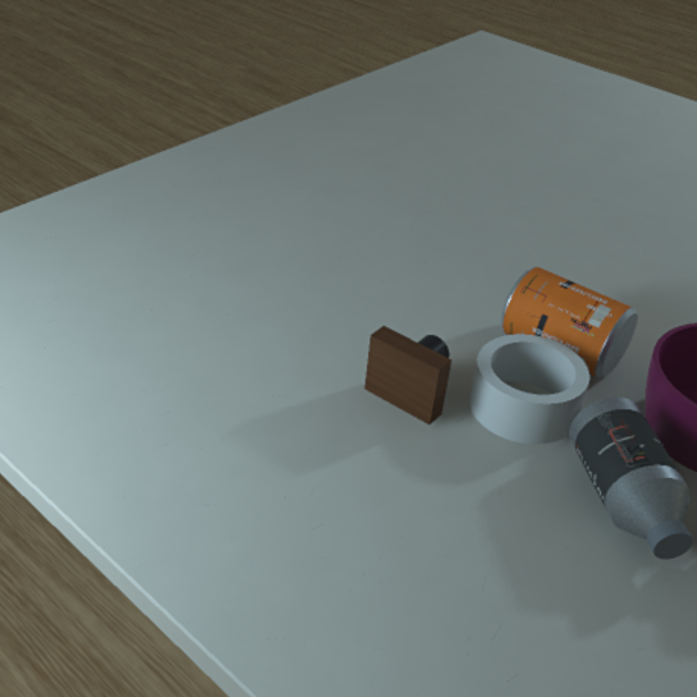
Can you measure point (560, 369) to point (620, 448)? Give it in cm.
13.6 cm
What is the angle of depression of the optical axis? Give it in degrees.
38°
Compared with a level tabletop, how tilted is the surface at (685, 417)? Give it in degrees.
85°
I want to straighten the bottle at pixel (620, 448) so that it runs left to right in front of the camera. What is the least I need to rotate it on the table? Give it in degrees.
80°
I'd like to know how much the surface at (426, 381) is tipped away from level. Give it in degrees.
90°
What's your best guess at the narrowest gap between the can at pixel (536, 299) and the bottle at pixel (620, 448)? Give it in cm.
8.1 cm
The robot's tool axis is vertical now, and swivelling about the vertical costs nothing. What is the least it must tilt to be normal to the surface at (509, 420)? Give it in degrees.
90°
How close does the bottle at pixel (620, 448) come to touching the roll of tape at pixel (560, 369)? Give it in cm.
1.5 cm
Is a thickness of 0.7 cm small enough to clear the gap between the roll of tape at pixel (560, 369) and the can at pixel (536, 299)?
Yes
